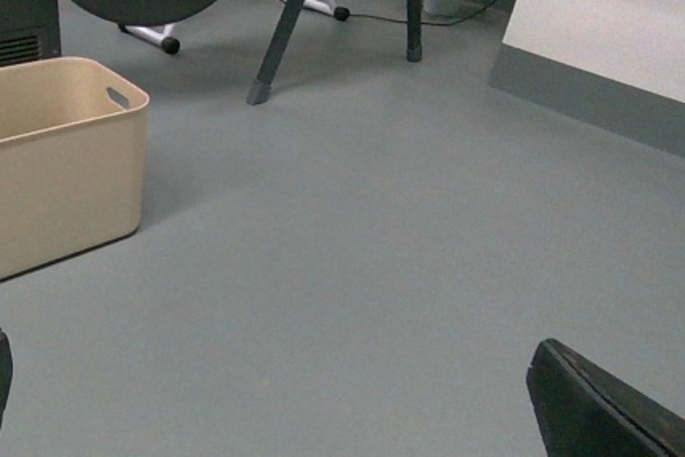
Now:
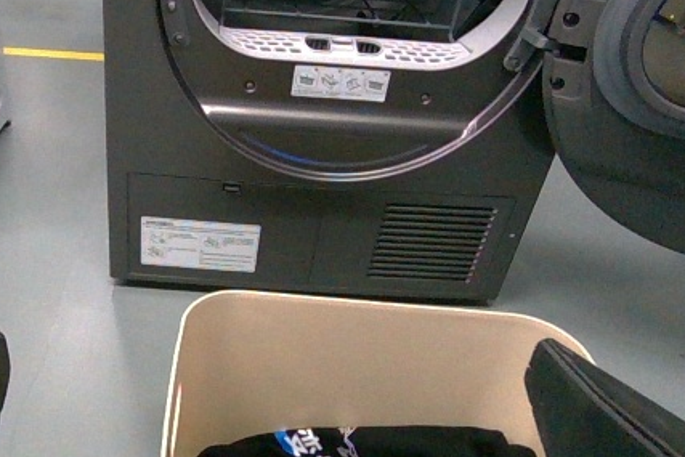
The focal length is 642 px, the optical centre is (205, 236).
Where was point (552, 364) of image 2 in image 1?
on the gripper
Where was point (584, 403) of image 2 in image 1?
on the gripper
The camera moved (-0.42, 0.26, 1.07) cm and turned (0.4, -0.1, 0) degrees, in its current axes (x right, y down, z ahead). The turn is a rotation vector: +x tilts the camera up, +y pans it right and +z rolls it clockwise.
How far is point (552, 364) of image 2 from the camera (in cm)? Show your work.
Match in image 1: it moves with the camera, so can't triangulate
Depth ≈ 9.4 cm
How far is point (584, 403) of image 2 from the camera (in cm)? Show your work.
Match in image 1: it moves with the camera, so can't triangulate
Depth ≈ 8.5 cm
